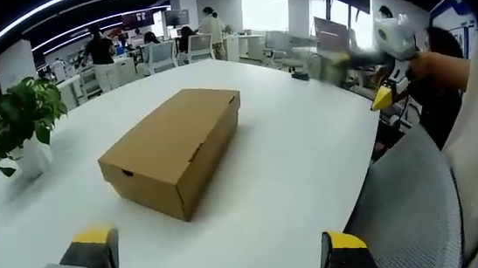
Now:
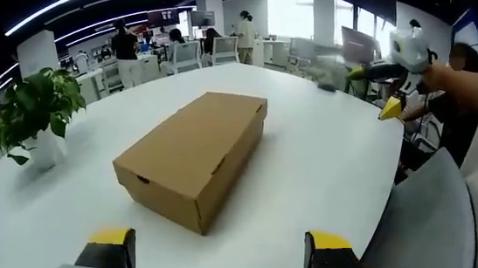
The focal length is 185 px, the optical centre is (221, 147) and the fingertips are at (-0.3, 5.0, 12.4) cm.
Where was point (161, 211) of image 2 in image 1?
[146, 203]
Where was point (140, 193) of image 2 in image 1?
[125, 188]
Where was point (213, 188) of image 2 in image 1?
[193, 175]
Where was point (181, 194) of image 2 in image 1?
[162, 181]
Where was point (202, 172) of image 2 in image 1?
[180, 161]
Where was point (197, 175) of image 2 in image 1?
[175, 163]
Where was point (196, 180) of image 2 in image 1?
[175, 168]
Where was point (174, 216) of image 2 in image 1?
[158, 207]
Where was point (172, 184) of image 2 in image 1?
[154, 173]
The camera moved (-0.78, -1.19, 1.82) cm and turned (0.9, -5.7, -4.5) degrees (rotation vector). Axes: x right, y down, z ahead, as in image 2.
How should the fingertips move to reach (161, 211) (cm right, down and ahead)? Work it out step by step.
Match in image 1: (146, 203)
Lens distortion: too large to triangulate
Depth: about 25.8 cm
Right of the camera: about -9.1 cm
Down from the camera: about 9.7 cm
From the fingertips = (right, down, depth) - fingertips = (-9.1, 9.7, 25.8) - (-0.3, 5.0, 12.4) = (-8.8, 4.7, 13.4) cm
Between the fingers? no
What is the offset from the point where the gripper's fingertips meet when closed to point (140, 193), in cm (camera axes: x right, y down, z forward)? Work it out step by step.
Match in image 1: (125, 188)
Lens distortion: significant, but it mostly cancels in the depth
With the camera's turn undone = (125, 188) rotated by (-0.9, 5.7, 4.5) degrees = (144, 182)
Disparity in y = 182 - 193 = -11 px
Pixels from centre = 182 - 147 = 35 px
Depth = (focal length * move down - pixels from centre * move ahead) / disparity = (185 * (-1.19) - 35 * 1.82) / (-11) = (-220.15 - 63.7) / (-11) = -283.85 / (-11) = 25.8 cm
Right of the camera: about -12.4 cm
Down from the camera: about 7.0 cm
From the fingertips = (right, down, depth) - fingertips = (-12.4, 7.0, 25.8) - (-0.3, 5.0, 12.4) = (-12.1, 2.0, 13.4) cm
Between the fingers? no
